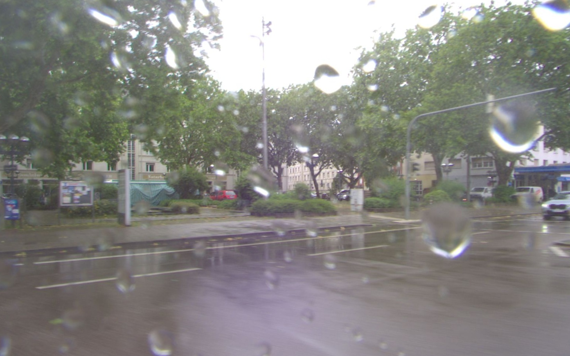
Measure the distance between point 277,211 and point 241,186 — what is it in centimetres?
972

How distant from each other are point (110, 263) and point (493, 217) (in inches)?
954

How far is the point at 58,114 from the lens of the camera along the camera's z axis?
2609 cm

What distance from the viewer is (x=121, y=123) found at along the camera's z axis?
46.8 metres

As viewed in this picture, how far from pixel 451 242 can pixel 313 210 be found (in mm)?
11255

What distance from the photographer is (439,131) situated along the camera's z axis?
3882cm

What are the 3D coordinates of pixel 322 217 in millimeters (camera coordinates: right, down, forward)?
(2253, 2260, 22790)

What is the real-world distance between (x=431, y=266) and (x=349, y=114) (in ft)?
158

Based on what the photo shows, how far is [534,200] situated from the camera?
43806 mm

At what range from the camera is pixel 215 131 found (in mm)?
46588

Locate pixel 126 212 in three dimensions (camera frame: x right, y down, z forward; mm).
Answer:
(-6750, 1422, 16127)

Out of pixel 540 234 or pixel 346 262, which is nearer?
pixel 346 262

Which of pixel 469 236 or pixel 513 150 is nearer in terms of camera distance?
pixel 469 236

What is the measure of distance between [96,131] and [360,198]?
34.4 meters

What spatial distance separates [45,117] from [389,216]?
2251cm

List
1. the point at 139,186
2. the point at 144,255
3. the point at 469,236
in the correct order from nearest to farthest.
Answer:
the point at 144,255, the point at 469,236, the point at 139,186

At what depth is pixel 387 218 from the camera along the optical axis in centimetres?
2287

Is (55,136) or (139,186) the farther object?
(139,186)

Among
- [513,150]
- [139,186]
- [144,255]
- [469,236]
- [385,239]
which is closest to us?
[144,255]

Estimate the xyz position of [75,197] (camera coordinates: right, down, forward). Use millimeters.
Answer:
(-9520, 876, 17217)

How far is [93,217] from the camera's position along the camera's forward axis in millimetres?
20589

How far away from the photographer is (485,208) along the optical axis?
34096 mm

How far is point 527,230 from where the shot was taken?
1589 centimetres
